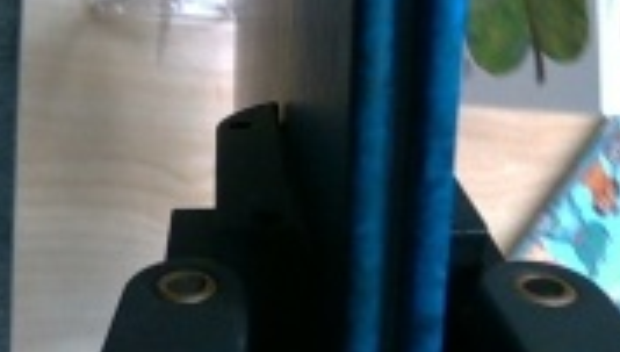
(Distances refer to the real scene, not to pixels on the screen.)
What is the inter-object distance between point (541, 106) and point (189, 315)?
357 mm

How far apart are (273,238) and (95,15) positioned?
319 mm

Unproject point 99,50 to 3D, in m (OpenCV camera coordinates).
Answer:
(-0.108, -0.064, 0.379)

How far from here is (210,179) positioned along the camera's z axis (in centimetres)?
41.6

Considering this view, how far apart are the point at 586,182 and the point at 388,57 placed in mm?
488

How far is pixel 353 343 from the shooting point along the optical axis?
7.1 cm

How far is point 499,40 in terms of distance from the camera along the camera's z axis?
409 mm

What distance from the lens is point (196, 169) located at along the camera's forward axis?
412mm

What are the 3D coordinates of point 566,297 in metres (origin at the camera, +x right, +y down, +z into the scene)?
(0.025, 0.012, 0.078)

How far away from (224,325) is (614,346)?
3.5 cm

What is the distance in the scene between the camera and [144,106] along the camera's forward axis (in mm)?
394

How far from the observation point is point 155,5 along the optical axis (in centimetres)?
38.9

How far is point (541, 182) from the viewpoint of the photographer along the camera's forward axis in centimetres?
53.0

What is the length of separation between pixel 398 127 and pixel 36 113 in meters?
0.33

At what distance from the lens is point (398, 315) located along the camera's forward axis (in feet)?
0.23

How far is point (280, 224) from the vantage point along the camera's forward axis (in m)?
0.09

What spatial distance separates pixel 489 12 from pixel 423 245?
36.3 cm

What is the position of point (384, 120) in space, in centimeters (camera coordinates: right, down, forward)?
(0.6, -0.5, 6.8)
